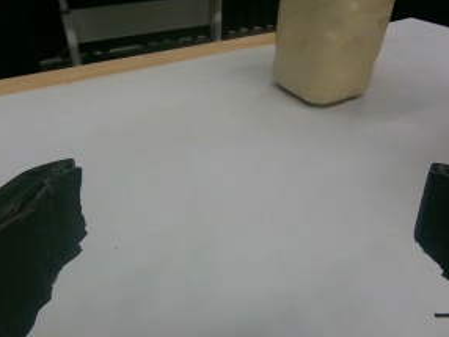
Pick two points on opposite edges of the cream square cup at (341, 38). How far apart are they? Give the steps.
Actual span: about 9.9 cm
Opposite edges: (276, 30), (380, 44)
Span in pixels = sqrt((380 - 276)^2 + (44 - 30)^2) = 105 px
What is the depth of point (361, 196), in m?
0.238
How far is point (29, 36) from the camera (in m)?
1.454
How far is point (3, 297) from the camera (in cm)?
6.2
